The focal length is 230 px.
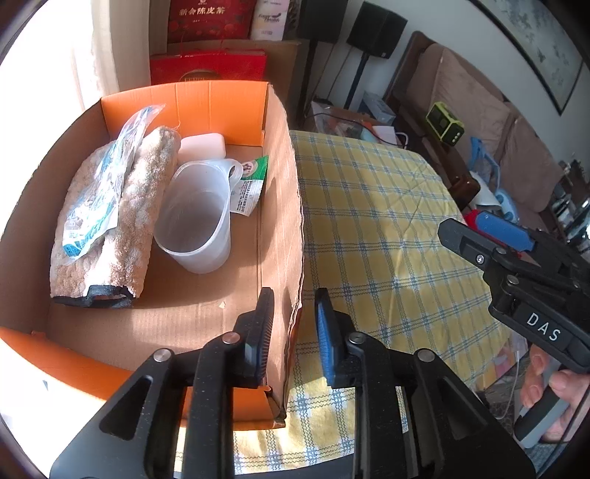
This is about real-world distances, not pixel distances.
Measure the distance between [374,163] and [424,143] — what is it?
43.9cm

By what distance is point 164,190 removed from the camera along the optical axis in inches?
6.05

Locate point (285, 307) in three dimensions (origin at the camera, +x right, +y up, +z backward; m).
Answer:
(-0.004, -0.036, -0.112)

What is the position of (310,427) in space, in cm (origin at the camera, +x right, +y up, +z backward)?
(1.3, -14.7, -12.9)

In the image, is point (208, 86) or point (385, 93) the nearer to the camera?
point (208, 86)

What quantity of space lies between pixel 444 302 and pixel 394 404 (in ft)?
0.751

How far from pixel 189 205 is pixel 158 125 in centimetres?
15.4

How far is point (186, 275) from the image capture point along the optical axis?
17.8 centimetres

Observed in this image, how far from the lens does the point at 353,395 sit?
5.84 inches

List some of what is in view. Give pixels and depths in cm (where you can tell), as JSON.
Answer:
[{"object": "beige rolled towel", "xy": [122, 221], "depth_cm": 12.0}, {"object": "white case", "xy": [202, 146], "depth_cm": 23.7}, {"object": "yellow checked tablecloth", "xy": [369, 221], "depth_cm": 25.6}, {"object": "green sachet", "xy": [251, 184], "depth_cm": 21.6}, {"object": "clear plastic packet", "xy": [103, 192]}, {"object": "translucent handled cup", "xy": [199, 221], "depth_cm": 19.2}]

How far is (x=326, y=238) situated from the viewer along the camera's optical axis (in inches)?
9.07

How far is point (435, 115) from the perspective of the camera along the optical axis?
1.764 feet

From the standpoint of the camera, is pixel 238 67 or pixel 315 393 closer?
pixel 315 393

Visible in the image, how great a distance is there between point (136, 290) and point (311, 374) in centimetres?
14.2

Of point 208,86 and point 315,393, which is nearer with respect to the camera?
point 315,393

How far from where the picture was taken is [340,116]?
65.6cm

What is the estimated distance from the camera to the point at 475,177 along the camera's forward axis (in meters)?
0.652

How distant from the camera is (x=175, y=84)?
0.193 m
